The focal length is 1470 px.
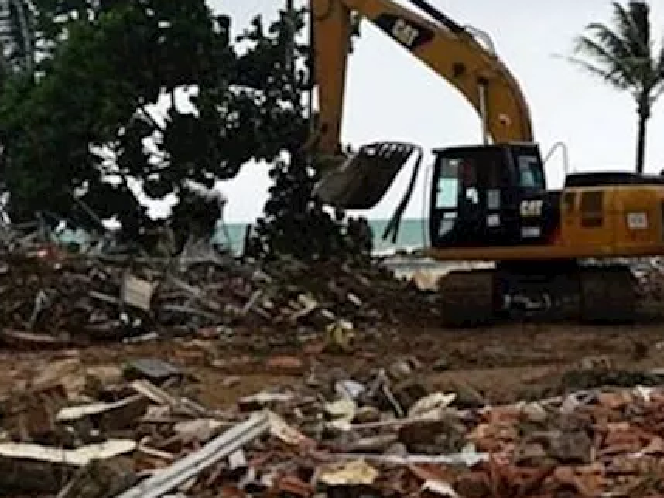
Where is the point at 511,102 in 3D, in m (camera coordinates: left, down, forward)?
(-2.12, -1.72, 17.25)

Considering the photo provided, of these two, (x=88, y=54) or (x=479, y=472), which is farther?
(x=88, y=54)

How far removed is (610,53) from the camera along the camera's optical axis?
36.5 meters

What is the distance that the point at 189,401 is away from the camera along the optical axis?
9665 mm

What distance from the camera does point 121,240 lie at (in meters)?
21.7

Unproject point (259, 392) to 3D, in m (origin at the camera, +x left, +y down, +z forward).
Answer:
(0.53, 1.06, 10.86)

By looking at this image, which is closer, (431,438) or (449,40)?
(431,438)

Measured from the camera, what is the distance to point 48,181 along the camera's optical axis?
21.4 m

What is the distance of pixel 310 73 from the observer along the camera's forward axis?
20.0 metres

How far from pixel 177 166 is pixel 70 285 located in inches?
226

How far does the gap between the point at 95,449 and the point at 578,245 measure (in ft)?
31.1

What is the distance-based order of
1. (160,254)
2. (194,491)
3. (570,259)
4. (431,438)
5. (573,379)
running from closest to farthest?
(194,491)
(431,438)
(573,379)
(570,259)
(160,254)

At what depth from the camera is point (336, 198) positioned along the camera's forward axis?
17367 millimetres

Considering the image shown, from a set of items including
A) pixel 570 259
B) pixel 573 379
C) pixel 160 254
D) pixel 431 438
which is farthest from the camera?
pixel 160 254

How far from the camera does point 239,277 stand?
1808 cm

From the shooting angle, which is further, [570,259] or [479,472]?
[570,259]

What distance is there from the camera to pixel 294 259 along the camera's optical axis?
20658 millimetres

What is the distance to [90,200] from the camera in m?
21.6

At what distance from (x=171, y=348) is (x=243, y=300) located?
8.59 feet

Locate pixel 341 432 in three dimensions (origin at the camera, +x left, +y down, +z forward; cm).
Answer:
(-5, 102, 810)

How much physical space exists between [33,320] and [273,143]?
7.33 metres

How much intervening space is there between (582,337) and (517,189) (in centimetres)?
185

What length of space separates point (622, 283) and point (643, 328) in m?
0.56
